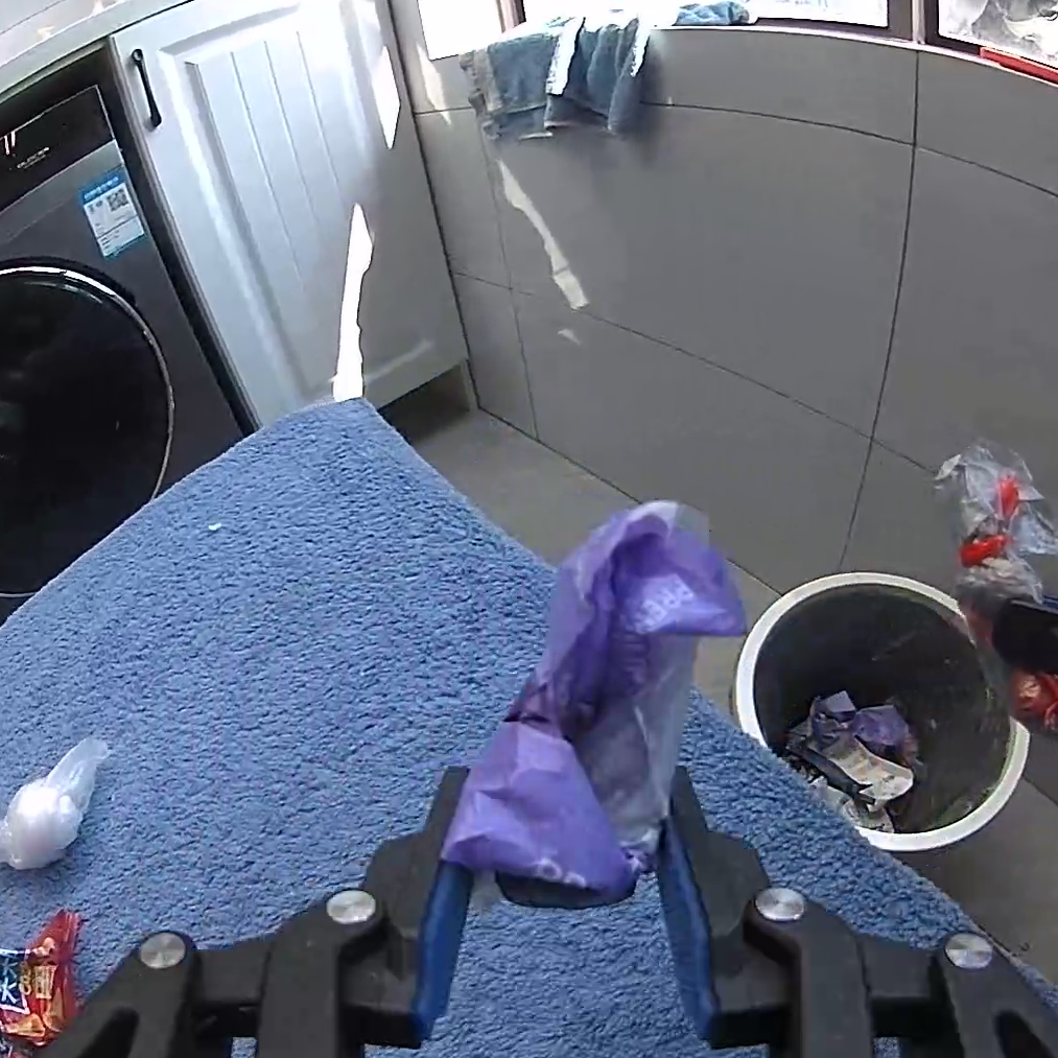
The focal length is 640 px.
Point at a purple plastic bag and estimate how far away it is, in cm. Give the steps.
Location: (566, 792)
Endpoints: (535, 879), (684, 508)
Size in pixels = √((684 − 535)² + (879 − 508)²) = 400 px
Physical size ≈ 6.3 cm
Depth = focal length × physical size ÷ size in pixels = 640 × 6.3 ÷ 400 = 10.1 cm
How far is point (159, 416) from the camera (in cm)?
73.3
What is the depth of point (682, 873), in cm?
8.9
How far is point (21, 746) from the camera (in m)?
0.255
